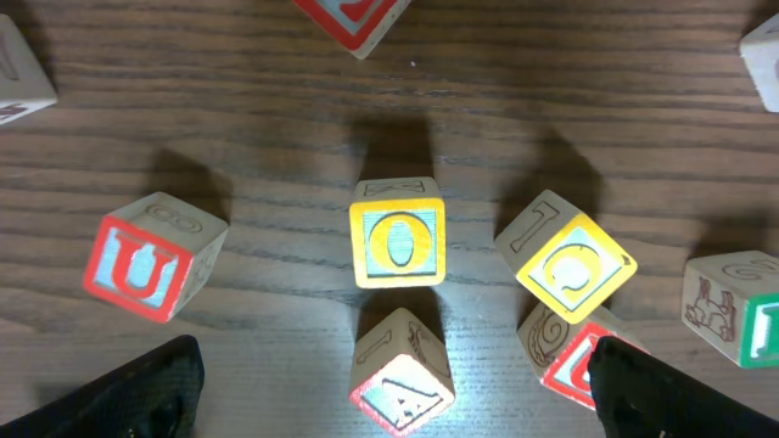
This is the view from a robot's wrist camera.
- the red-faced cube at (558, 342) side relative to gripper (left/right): right
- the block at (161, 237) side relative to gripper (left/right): left
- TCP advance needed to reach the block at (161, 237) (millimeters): 38
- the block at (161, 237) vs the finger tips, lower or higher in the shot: higher
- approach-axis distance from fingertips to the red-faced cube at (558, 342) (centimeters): 3.8
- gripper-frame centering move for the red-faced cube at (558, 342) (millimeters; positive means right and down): (61, 31)
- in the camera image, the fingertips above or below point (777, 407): above
